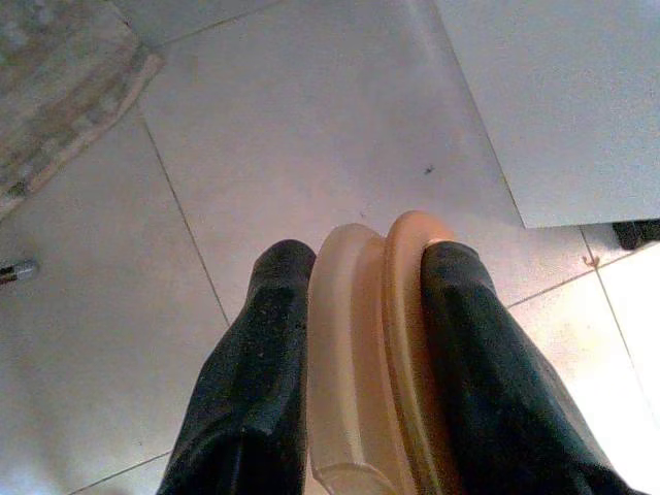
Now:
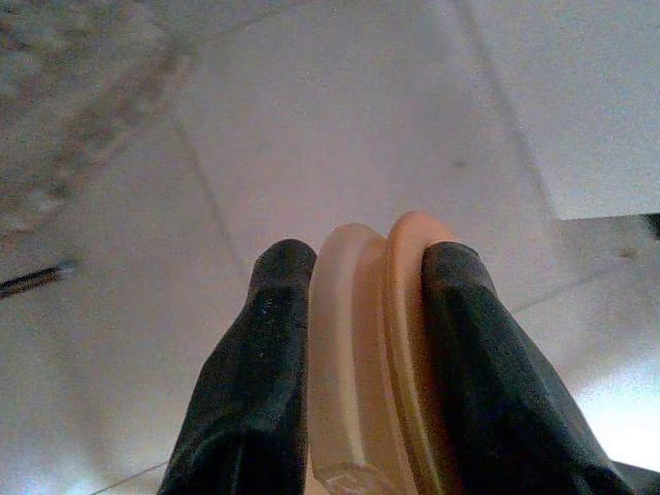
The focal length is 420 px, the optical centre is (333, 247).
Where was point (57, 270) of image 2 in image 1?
[14, 270]
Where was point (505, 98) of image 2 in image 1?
[476, 105]
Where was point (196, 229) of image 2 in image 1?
[162, 231]
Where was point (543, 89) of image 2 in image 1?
[511, 97]
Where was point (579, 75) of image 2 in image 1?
[543, 85]
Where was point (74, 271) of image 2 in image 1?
[33, 272]
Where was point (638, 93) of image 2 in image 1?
[597, 104]
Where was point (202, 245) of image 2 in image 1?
[168, 248]
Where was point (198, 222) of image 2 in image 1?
[164, 224]
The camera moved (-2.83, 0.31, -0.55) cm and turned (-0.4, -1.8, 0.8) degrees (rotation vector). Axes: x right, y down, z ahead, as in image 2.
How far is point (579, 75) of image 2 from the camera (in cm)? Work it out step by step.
In image 1: (543, 85)
Lens distortion: small
With the camera's turn undone = (543, 85) rotated by (0.4, 1.8, -0.8) degrees = (558, 76)
Disparity in x = 558 - 579 = -21 px
Pixels from centre = 558 - 333 = 225 px
Depth = (focal length * move right - pixels from centre * move ahead) / disparity = (420 * (-2.83) - 225 * (-0.55)) / (-21) = (-1188.6 - (-123.75)) / (-21) = -1064.85 / (-21) = 50.7 cm
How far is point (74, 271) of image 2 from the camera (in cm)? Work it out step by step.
In image 1: (33, 272)
Lens distortion: small
With the camera's turn undone = (33, 272) rotated by (0.4, 1.8, -0.8) degrees = (53, 273)
Disparity in x = 53 - 74 = -21 px
Pixels from centre = 53 - 333 = -280 px
Depth = (focal length * move right - pixels from centre * move ahead) / disparity = (420 * (-2.83) - (-280) * (-0.55)) / (-21) = (-1188.6 - 154) / (-21) = -1342.6 / (-21) = 63.9 cm
